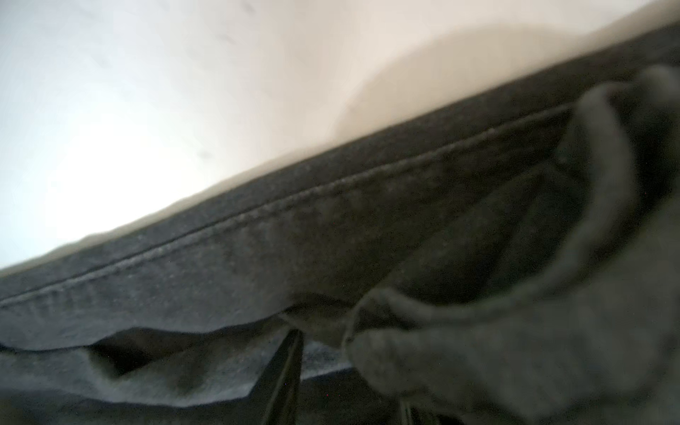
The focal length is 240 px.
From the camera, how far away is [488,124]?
0.206 ft

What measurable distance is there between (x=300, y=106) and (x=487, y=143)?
0.05m

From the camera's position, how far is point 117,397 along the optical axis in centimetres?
11.3

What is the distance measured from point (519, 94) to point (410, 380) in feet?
0.26

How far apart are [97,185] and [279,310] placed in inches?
2.85

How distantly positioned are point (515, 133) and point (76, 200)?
0.14m

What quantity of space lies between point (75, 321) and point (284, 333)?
0.292ft

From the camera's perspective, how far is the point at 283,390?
0.223 ft

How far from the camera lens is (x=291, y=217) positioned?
76 millimetres

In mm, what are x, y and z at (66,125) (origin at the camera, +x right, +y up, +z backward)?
(-82, 22, -70)

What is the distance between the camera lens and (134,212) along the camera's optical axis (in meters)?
0.08

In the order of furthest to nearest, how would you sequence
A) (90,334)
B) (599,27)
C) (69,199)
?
(90,334) > (69,199) > (599,27)

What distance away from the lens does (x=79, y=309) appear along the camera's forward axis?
96 millimetres

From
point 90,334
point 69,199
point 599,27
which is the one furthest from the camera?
point 90,334

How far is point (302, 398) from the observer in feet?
0.37

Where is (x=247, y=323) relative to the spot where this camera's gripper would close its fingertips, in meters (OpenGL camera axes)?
(-0.039, 0.006, -0.002)

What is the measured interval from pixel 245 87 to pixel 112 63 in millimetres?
35

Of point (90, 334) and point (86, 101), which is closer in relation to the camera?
point (86, 101)

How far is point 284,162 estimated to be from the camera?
0.07 m

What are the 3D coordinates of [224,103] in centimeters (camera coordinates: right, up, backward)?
(-3.3, 2.6, -6.5)

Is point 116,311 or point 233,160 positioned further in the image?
point 116,311

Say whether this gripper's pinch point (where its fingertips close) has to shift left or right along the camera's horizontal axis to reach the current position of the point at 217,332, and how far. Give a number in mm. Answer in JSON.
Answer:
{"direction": "left", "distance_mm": 53}

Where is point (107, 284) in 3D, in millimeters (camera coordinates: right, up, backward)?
(-91, -28, -91)

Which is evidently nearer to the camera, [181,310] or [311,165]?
[311,165]

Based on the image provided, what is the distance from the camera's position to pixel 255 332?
98 mm

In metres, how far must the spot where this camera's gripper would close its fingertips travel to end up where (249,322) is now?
0.04
